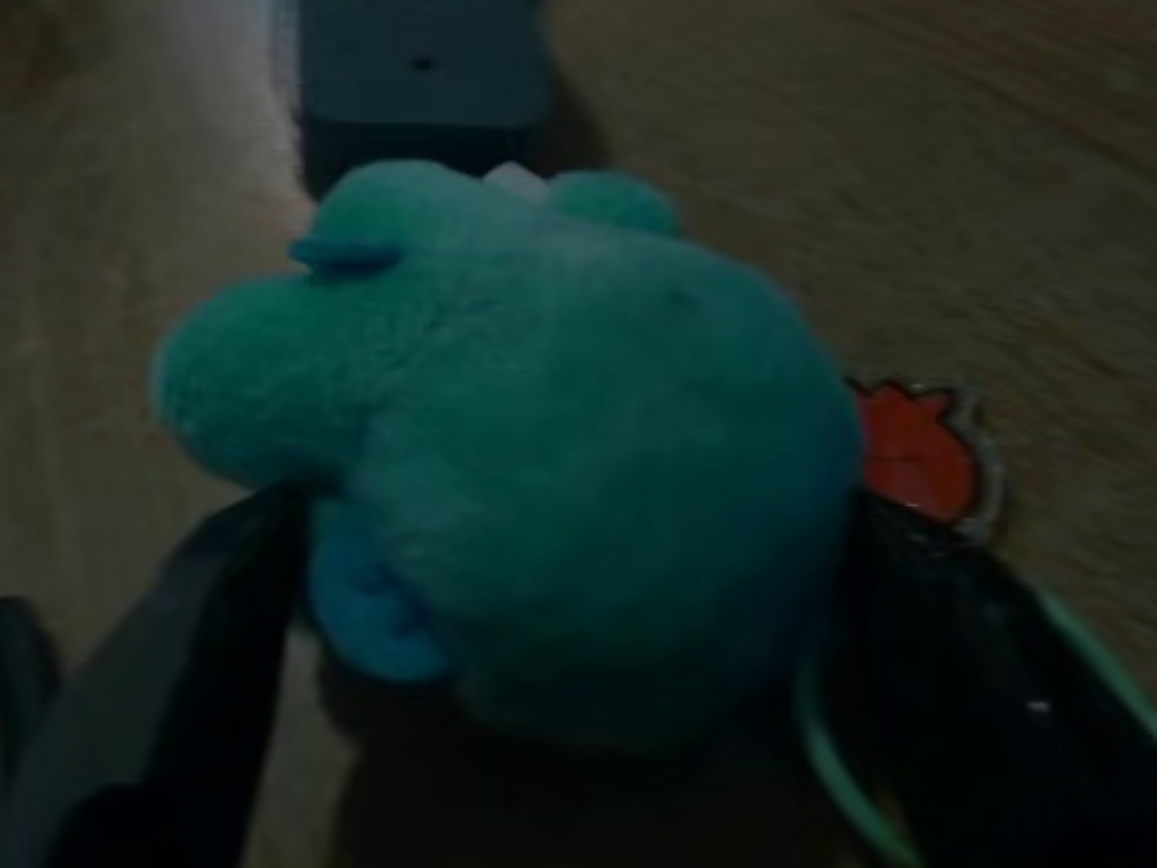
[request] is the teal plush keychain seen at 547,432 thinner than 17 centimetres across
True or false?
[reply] True.
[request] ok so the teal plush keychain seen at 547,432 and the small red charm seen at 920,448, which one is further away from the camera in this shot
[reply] The small red charm.
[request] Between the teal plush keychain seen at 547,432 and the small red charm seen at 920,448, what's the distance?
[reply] 7.5 centimetres.
